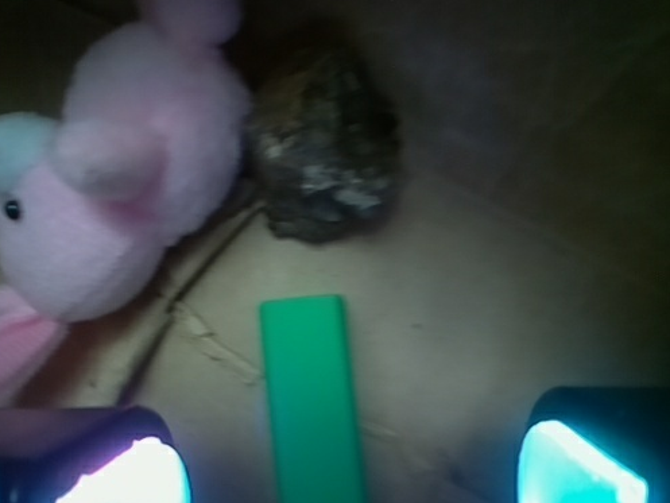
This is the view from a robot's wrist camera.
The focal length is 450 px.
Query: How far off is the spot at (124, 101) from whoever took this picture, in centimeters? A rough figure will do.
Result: 7 centimeters
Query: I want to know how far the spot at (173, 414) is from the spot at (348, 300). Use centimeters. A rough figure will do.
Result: 5 centimeters
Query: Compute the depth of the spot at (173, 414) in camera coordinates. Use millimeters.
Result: 97 millimeters
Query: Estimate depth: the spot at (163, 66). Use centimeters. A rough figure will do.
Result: 7 centimeters
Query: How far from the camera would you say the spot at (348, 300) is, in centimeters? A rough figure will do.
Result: 10 centimeters
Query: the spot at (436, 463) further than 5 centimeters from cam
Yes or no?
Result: Yes
